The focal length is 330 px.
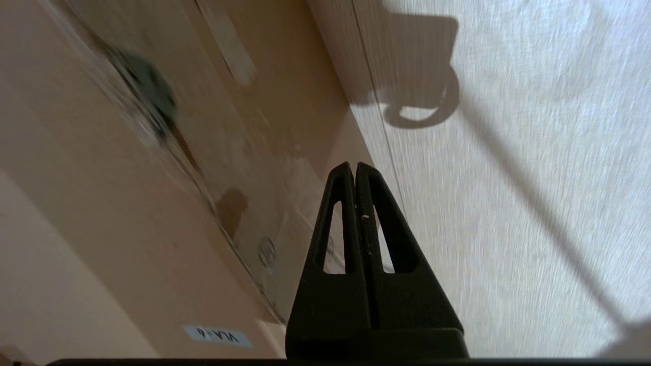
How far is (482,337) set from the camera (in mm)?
382

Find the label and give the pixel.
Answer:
(217, 336)
